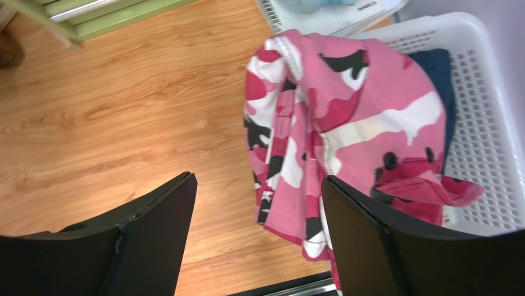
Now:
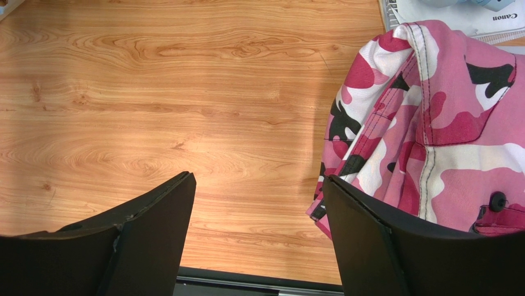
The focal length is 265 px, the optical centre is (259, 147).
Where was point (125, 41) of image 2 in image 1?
[52, 116]
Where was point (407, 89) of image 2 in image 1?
[295, 88]
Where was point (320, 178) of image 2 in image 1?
[257, 185]
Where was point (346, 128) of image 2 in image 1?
[260, 135]
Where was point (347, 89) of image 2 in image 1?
[249, 102]
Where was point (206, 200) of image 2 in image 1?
hidden
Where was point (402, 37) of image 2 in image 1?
[273, 48]
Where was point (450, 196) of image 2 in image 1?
[348, 169]
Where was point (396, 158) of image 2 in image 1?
[306, 149]
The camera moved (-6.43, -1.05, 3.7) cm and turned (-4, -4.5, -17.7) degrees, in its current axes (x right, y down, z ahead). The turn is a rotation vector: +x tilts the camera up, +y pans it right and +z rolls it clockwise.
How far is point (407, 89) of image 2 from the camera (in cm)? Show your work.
Match in image 1: (295, 88)
Lens distortion: small
With the camera's turn undone = (295, 88) rotated by (4, 4.5, 17.7) degrees = (337, 85)
Shift in x = 337 - 407 = -70 px
Pixels from centre = 337 - 259 = 78 px
Depth = (focal length · move right - pixels from centre · move ahead) / shift = (265 · (-6.43) - 78 · 3.7) / (-70) = (-1703.95 - 288.6) / (-70) = -1992.55 / (-70) = 28.5 cm
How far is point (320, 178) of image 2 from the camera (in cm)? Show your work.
Match in image 1: (257, 185)
Lens distortion: small
With the camera's turn undone = (257, 185) rotated by (4, 4.5, 17.7) degrees = (269, 167)
Shift in x = 269 - 320 = -51 px
Pixels from centre = 269 - 259 = 10 px
Depth = (focal length · move right - pixels from centre · move ahead) / shift = (265 · (-6.43) - 10 · 3.7) / (-51) = (-1703.95 - 37) / (-51) = -1740.95 / (-51) = 34.1 cm
